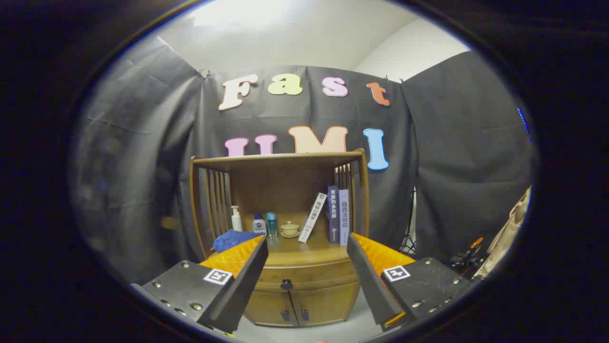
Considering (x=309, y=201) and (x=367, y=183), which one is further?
(x=309, y=201)

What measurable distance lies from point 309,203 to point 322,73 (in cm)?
114.4

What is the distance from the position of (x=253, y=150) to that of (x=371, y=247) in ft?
2.727

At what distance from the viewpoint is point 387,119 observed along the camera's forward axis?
979mm

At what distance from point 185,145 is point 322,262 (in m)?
1.009

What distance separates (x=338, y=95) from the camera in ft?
3.157

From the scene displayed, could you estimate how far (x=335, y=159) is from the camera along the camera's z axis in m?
0.519

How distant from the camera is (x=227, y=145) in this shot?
2.651 feet

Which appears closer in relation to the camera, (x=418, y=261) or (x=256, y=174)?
(x=418, y=261)

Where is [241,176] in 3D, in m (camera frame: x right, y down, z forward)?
(-0.333, -0.011, 0.735)

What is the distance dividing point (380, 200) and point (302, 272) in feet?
2.294

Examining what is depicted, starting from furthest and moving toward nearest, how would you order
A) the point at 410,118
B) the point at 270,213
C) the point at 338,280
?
the point at 410,118
the point at 270,213
the point at 338,280

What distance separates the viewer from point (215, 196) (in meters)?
0.528

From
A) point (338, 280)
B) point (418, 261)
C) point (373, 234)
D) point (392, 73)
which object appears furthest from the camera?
point (392, 73)

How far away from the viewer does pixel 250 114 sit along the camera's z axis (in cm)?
84.8

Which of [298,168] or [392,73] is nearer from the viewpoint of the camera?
[298,168]

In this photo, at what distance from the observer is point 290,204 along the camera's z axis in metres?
0.755

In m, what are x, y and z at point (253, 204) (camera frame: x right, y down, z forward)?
(-0.270, 0.149, 0.731)

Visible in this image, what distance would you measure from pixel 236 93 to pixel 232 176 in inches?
27.61

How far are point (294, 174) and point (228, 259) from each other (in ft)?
2.251

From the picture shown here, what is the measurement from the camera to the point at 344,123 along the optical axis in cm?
91.8

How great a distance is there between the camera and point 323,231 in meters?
0.723

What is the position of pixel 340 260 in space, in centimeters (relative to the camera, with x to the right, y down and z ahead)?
(10.5, 30.2, 42.5)
